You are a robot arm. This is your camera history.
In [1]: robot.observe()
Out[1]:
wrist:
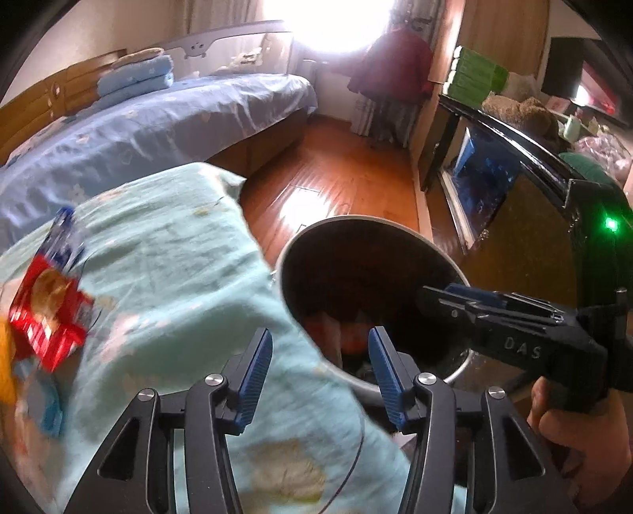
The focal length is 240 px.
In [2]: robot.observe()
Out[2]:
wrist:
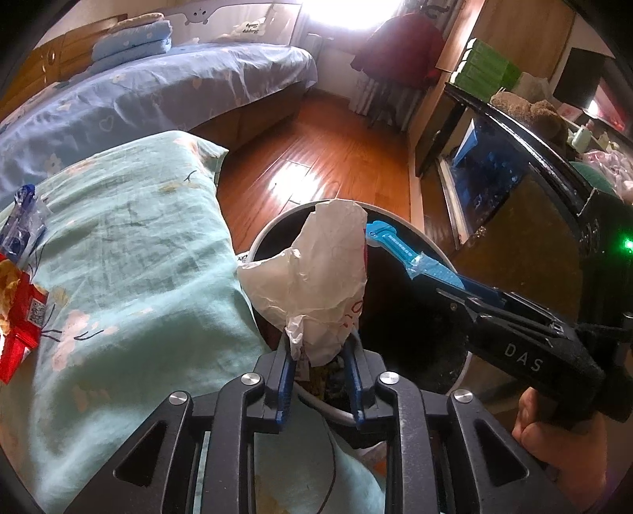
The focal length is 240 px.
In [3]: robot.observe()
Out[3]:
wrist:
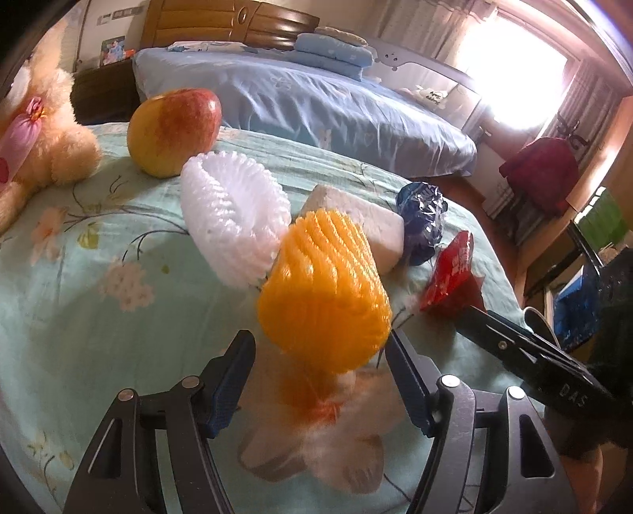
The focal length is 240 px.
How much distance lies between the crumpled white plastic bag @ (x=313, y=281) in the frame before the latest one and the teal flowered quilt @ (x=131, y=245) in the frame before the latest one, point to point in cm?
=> 12.8
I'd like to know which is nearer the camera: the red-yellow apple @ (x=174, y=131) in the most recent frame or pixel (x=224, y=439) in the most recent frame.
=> pixel (x=224, y=439) in the most recent frame
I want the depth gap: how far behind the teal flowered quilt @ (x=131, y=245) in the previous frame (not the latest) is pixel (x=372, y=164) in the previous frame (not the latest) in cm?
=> 113.9
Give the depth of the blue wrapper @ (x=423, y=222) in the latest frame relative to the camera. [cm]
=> 18.4
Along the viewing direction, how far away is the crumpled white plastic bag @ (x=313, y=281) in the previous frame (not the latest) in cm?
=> 10.0
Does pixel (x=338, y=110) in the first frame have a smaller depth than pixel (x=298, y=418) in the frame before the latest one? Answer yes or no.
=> No.
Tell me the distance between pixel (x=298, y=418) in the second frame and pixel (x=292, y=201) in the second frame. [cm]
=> 89.1
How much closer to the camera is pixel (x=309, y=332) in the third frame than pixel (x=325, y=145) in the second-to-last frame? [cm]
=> 117.2
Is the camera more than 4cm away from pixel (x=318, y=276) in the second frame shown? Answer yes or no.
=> Yes.
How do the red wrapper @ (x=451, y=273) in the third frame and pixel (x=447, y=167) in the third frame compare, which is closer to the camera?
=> red wrapper @ (x=451, y=273) in the third frame
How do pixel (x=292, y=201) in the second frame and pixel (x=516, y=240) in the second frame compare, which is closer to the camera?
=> pixel (x=516, y=240) in the second frame
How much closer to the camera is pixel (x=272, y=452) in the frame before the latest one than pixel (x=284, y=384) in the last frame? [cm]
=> 3.1
